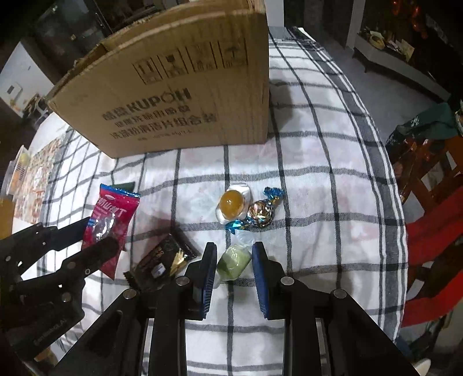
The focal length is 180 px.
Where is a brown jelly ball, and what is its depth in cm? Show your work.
Position in the image: (232, 201)
Edges: (222, 213), (240, 193)
Apparent span = √((240 − 222)² + (213 − 193)²) = 27 px
Actual span ≈ 2.6 cm
Distance = focal length × actual span ÷ apparent span = 180 × 2.6 ÷ 27 = 17.3 cm
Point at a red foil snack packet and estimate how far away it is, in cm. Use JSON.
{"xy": [116, 205], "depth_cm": 12.7}
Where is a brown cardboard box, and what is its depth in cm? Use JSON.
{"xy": [182, 77], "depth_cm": 10.6}
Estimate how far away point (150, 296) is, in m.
0.07
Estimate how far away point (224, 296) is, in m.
0.16
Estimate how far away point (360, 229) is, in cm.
15.4
